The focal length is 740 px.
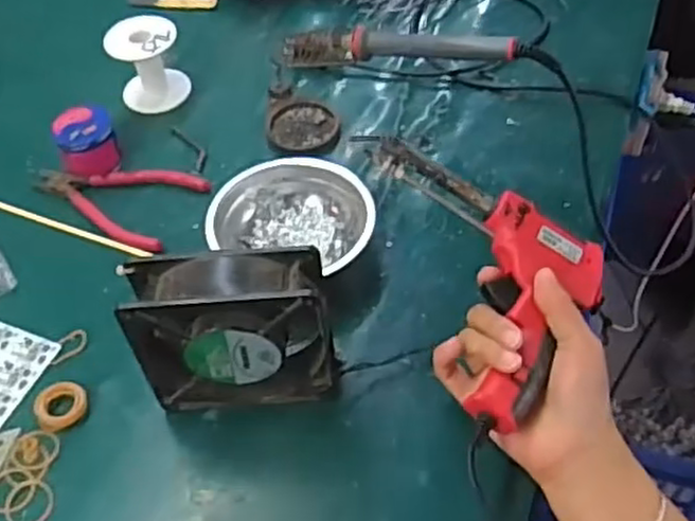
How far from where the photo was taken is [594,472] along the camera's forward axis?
0.43 meters

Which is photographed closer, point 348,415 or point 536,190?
point 348,415

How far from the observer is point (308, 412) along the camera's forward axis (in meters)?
0.51

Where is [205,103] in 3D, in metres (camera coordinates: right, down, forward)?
(-0.139, -0.153, 0.726)

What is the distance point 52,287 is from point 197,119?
21.8 centimetres

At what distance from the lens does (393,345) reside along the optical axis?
1.745 feet

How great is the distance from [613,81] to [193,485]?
525 millimetres

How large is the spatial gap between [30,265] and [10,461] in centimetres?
16.8

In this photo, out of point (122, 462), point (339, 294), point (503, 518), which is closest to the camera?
point (503, 518)

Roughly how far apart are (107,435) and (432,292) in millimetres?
253

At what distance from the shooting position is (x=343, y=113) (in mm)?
699

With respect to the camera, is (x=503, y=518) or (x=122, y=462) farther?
(x=122, y=462)

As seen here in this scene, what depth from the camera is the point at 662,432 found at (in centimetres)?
115.2

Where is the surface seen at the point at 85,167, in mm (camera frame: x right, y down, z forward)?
(-233, -82, 661)

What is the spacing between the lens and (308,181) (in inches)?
23.49

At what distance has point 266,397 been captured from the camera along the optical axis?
0.51m

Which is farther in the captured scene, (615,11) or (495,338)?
(615,11)

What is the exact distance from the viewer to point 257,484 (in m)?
0.48

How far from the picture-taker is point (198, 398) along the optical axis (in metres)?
0.51

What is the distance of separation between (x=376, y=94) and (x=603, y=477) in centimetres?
42.3

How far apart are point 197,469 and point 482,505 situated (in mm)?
187

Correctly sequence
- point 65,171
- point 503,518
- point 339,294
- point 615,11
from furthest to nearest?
1. point 615,11
2. point 65,171
3. point 339,294
4. point 503,518

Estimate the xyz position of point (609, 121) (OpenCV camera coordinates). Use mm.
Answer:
(231, -123, 657)
